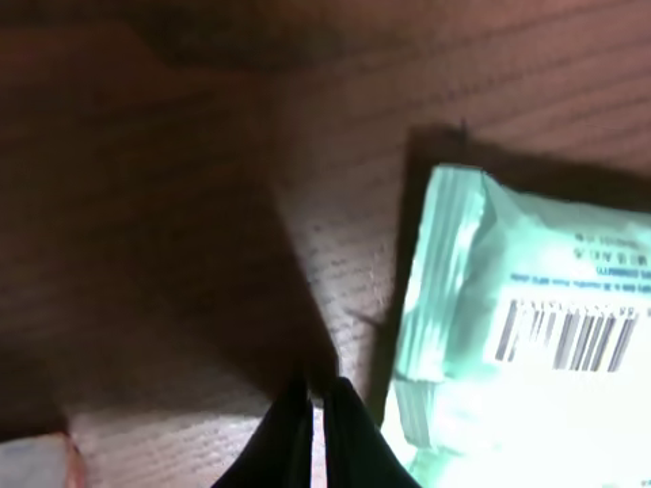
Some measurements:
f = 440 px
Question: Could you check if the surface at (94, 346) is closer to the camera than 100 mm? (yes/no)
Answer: Yes

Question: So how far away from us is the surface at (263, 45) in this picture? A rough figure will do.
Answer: 64 mm

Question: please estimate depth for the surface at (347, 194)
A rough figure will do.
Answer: 78 mm

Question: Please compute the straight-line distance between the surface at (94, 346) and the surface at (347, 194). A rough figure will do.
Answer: 52 mm

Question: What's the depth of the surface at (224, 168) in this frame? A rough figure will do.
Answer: 70 mm

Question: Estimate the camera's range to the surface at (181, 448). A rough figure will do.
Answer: 90 mm

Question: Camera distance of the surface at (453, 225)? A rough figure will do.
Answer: 80 mm

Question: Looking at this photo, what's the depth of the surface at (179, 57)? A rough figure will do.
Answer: 62 mm

